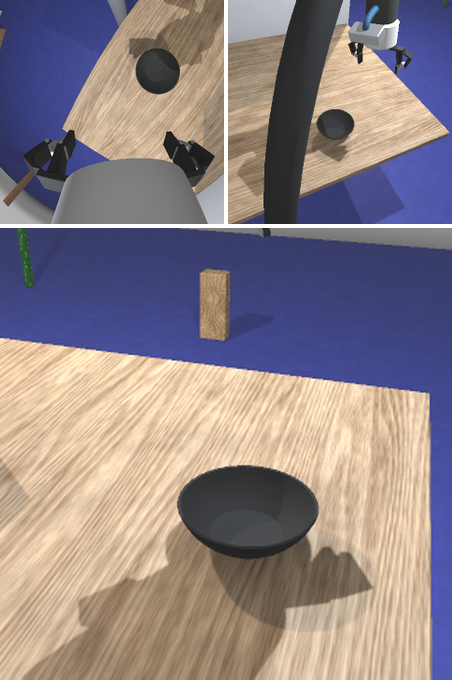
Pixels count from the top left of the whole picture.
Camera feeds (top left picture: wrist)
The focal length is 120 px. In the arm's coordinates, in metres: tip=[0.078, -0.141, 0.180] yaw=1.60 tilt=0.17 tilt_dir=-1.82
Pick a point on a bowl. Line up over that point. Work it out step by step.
Bowl: at (157, 71)
Going straight down, the gripper lands at: (129, 91)
Offset right in the image ≈ 0.085 m
Offset up in the image ≈ 0.070 m
Image right, in the arm's axes = (cos(yaw), sin(yaw)) = (cos(1.60), sin(1.60)) = (-0.029, 1.000)
Image up, in the arm's axes = (-sin(yaw), cos(yaw)) = (-1.000, -0.029)
Move = offset right × image right + offset up × image up = 0.085 × (-0.029, 1.000) + 0.070 × (-1.000, -0.029) = (-0.072, 0.083) m
Target = tip + move = (0.078, -0.141) + (-0.072, 0.083) = (0.006, -0.058) m
Length of the move = √((-0.072)² + 0.083²) = 0.110 m
Already lined up (within 0.02 m)? 0.110 ≥ 0.02, so no
